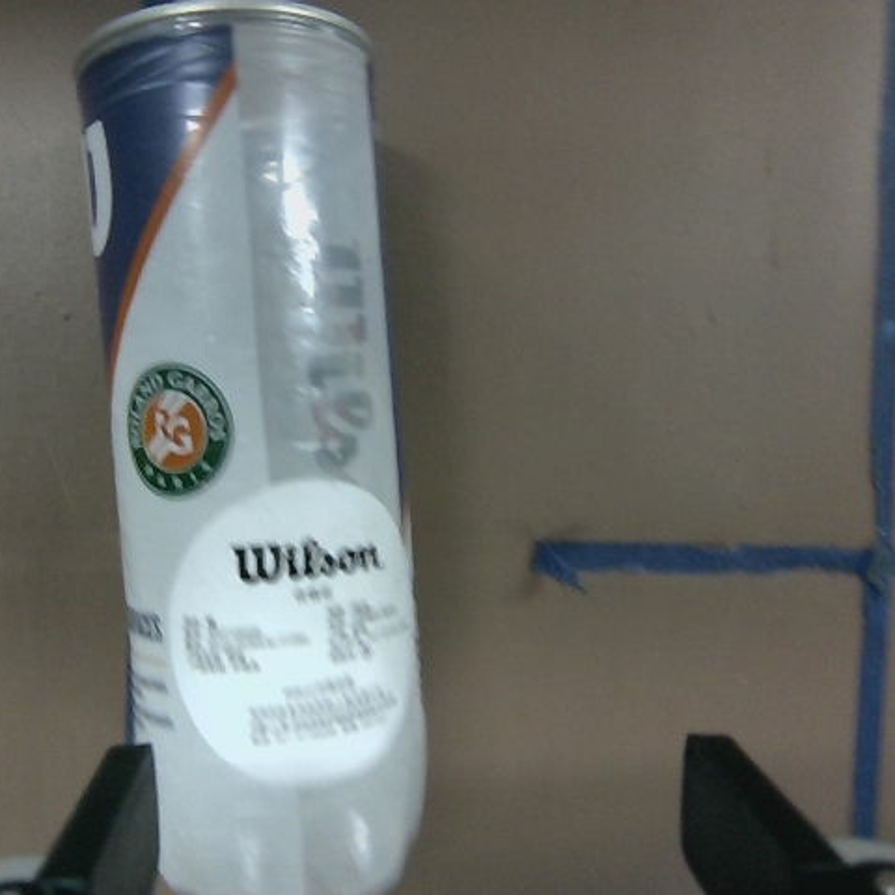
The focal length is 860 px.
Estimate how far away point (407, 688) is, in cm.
21.0
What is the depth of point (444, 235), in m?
0.269
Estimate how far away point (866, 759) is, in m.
0.287
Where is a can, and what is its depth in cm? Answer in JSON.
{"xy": [276, 707], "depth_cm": 19.2}
